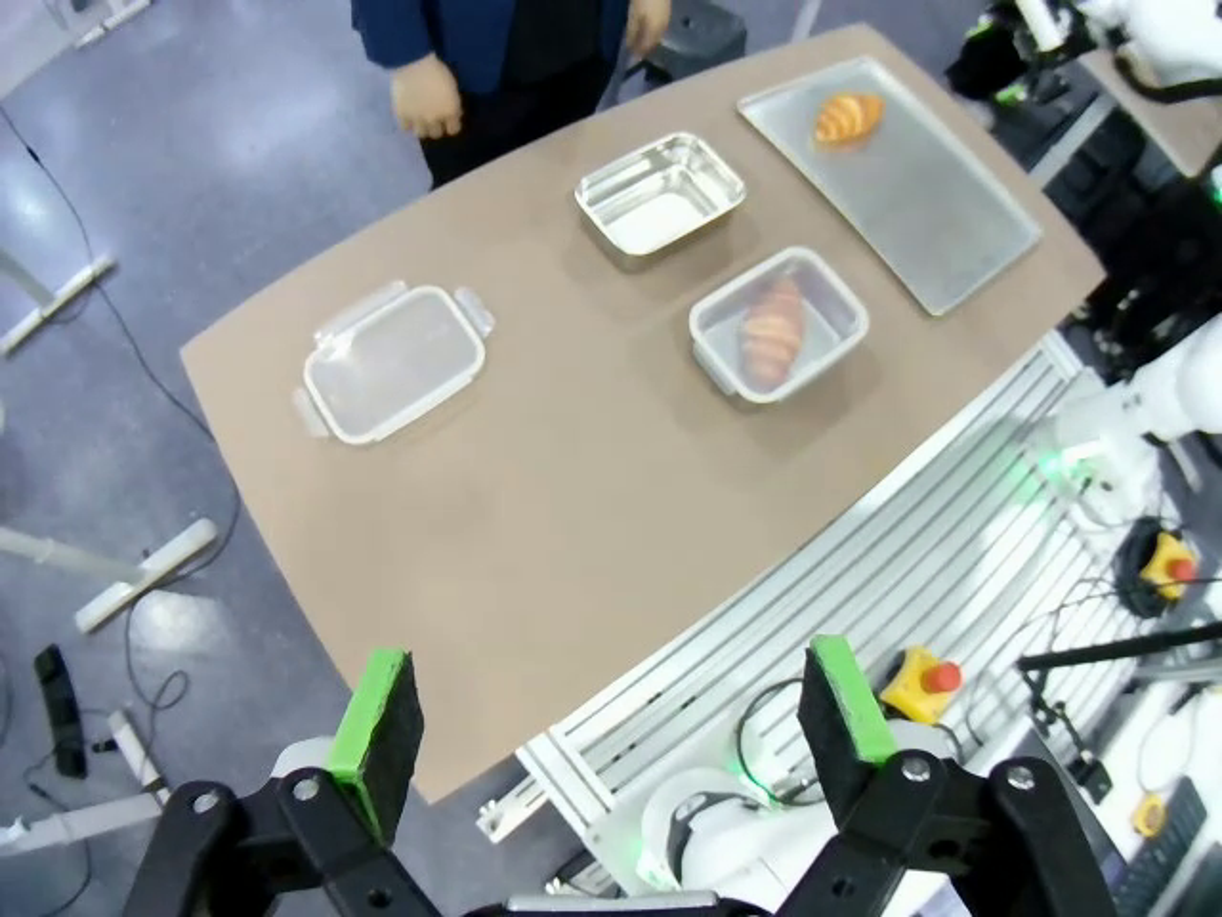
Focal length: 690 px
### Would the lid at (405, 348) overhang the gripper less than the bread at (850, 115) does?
No

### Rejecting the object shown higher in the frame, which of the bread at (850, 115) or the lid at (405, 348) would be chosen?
The lid

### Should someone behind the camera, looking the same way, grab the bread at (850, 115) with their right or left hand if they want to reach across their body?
Left

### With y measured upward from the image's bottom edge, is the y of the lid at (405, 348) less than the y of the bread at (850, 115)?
Yes

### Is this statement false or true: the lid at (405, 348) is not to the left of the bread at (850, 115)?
False

